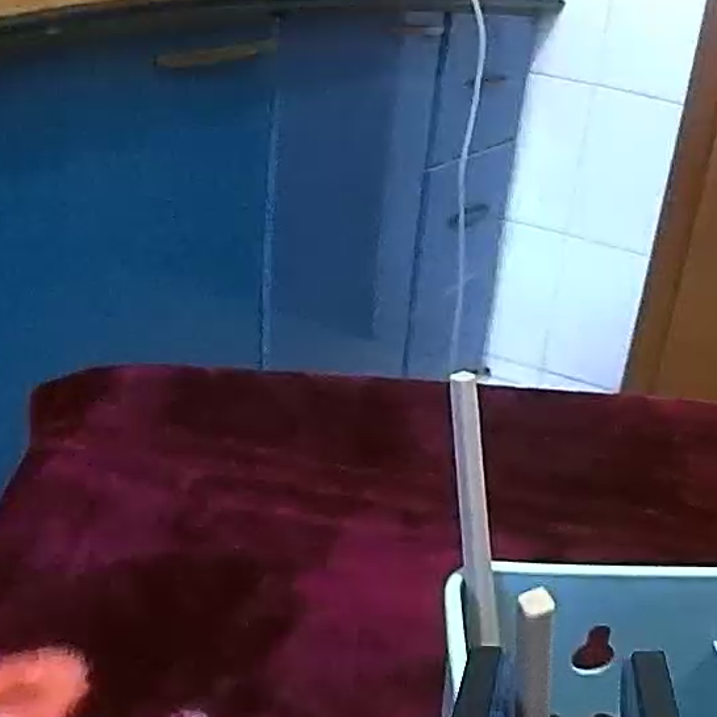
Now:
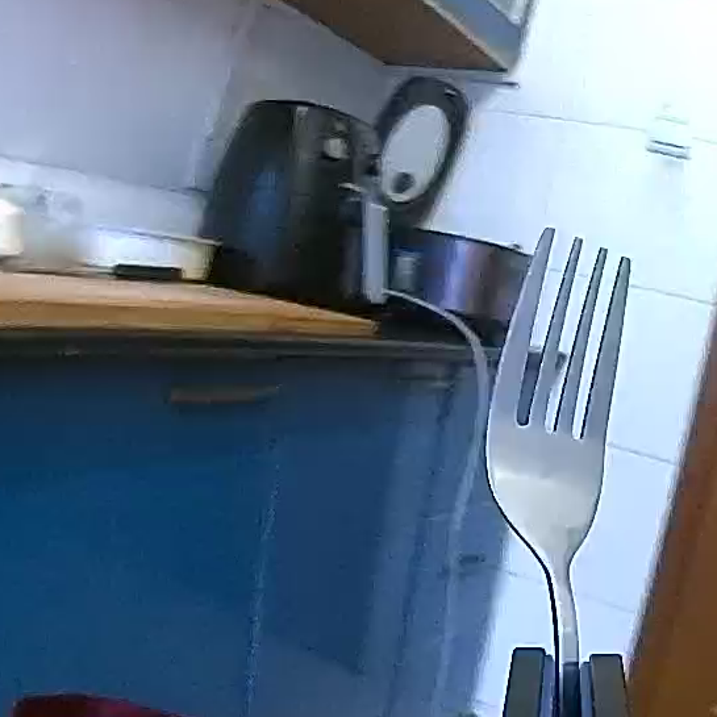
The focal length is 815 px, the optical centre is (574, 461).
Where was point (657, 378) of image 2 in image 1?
[658, 20]
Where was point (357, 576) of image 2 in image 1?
[363, 231]
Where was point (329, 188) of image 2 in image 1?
out of view
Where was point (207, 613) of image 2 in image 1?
[216, 283]
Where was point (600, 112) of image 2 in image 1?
out of view
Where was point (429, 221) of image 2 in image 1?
out of view
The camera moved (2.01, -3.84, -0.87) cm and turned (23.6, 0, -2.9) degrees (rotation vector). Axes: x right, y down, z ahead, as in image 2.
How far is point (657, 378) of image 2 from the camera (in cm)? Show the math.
Match in image 1: (658, 20)
Lens distortion: too large to triangulate
Depth ≈ 148.5 cm
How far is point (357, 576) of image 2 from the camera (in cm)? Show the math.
Match in image 1: (363, 231)
Lens distortion: too large to triangulate
Depth ≈ 104.9 cm
